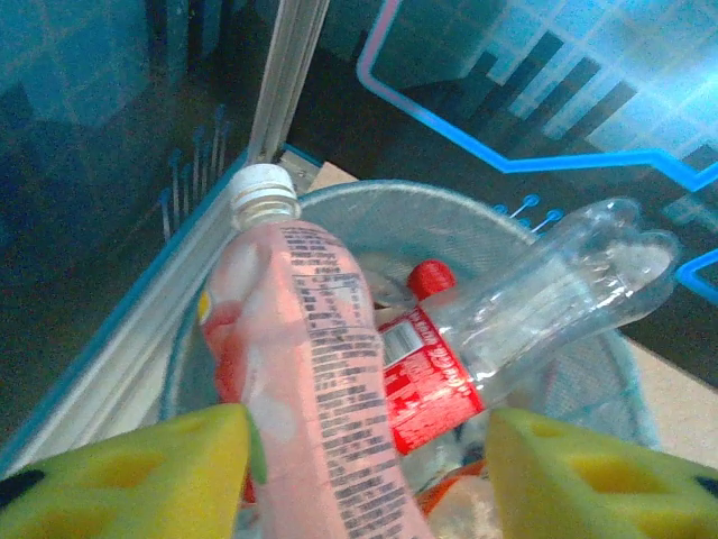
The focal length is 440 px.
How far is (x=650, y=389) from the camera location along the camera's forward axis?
656 millimetres

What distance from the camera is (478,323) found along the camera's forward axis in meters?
0.205

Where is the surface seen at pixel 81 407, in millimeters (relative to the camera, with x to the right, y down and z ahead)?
(-267, 133, 415)

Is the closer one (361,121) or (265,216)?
(265,216)

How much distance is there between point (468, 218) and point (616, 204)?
3.48 inches

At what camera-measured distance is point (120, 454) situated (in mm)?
70

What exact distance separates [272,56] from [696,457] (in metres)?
0.790

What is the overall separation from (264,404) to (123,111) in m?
0.236

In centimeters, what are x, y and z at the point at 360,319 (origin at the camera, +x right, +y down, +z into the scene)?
(0.1, 1.9, 16.6)

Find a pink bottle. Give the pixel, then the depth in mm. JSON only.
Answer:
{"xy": [303, 371], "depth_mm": 142}

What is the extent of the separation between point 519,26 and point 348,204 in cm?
28.6

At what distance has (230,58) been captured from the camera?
1.286ft

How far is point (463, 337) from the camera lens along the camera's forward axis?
202 millimetres

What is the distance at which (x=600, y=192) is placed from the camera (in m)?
0.507

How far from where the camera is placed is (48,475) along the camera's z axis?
6.2cm

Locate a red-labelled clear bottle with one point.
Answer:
(505, 314)

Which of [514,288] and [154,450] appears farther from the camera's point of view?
[514,288]

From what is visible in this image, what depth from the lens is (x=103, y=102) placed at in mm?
256

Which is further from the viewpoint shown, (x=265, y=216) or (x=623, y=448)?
(x=265, y=216)
